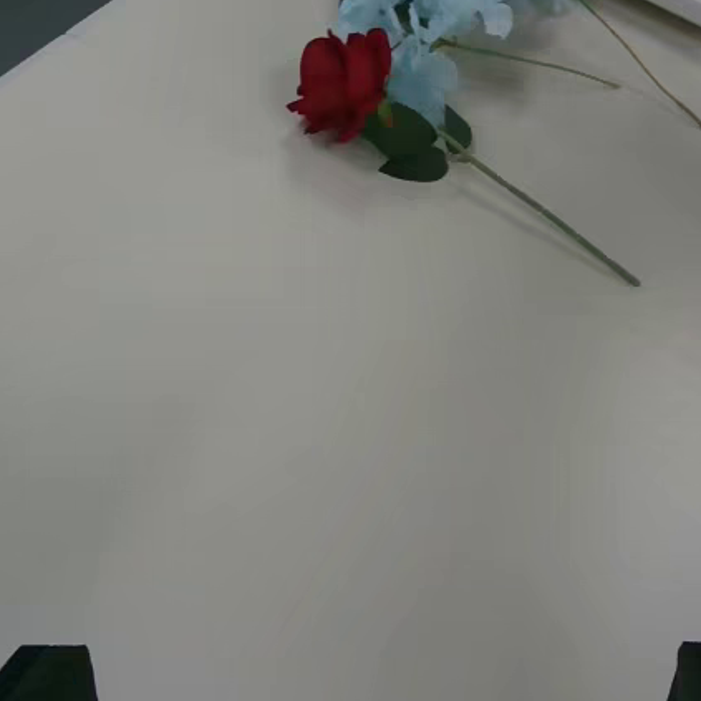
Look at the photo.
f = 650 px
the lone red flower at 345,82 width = 6 centimetres
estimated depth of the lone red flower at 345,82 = 46 centimetres
